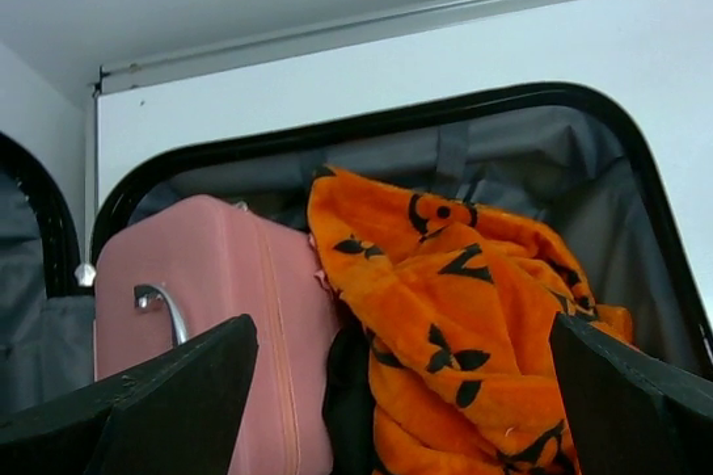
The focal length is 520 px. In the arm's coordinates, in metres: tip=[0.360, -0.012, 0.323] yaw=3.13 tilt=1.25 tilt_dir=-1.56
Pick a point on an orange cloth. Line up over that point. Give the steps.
Orange cloth: at (452, 379)
Spot straight below the gripper: (429, 399)
Error right in the image ≈ 0.015 m
Error up in the image ≈ 0.008 m
Image right, in the arm's axes = (cos(yaw), sin(yaw)) = (cos(3.13), sin(3.13)) = (-1.000, 0.012)
Image up, in the arm's axes = (-sin(yaw), cos(yaw)) = (-0.012, -1.000)
Move = error right * image right + error up * image up = 0.015 * (-1.000, 0.012) + 0.008 * (-0.012, -1.000) = (-0.015, -0.008) m
Target = tip + move = (0.360, -0.012) + (-0.015, -0.008) = (0.345, -0.020) m
Distance to move = sqrt((-0.015)^2 + (-0.008)^2) = 0.017 m
Already lined up (within 0.02 m)? 0.017 < 0.02, so yes
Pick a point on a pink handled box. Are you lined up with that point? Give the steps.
Pink handled box: at (277, 353)
Spot straight below the gripper: (429, 399)
Error right in the image ≈ -0.094 m
Error up in the image ≈ 0.028 m
Image right, in the arm's axes = (cos(yaw), sin(yaw)) = (cos(3.13), sin(3.13)) = (-1.000, 0.012)
Image up, in the arm's axes = (-sin(yaw), cos(yaw)) = (-0.012, -1.000)
Move = error right * image right + error up * image up = -0.094 * (-1.000, 0.012) + 0.028 * (-0.012, -1.000) = (0.094, -0.029) m
Target = tip + move = (0.360, -0.012) + (0.094, -0.029) = (0.454, -0.041) m
Distance to move = sqrt(0.094^2 + (-0.029)^2) = 0.098 m
Lined up (within 0.02 m)? 0.098 >= 0.02, so no
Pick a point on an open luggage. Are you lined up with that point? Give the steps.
Open luggage: at (524, 163)
Spot straight below the gripper: (429, 399)
Error right in the image ≈ 0.078 m
Error up in the image ≈ 0.191 m
Image right, in the arm's axes = (cos(yaw), sin(yaw)) = (cos(3.13), sin(3.13)) = (-1.000, 0.012)
Image up, in the arm's axes = (-sin(yaw), cos(yaw)) = (-0.012, -1.000)
Move = error right * image right + error up * image up = 0.078 * (-1.000, 0.012) + 0.191 * (-0.012, -1.000) = (-0.080, -0.190) m
Target = tip + move = (0.360, -0.012) + (-0.080, -0.190) = (0.280, -0.202) m
Distance to move = sqrt((-0.080)^2 + (-0.190)^2) = 0.206 m
Lined up (within 0.02 m)? 0.206 >= 0.02, so no
